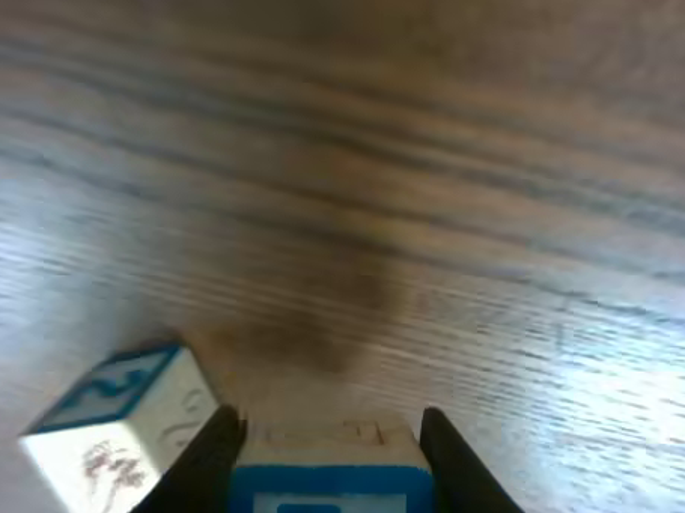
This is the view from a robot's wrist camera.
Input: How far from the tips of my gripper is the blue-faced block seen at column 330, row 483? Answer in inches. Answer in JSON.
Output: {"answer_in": 1.0}
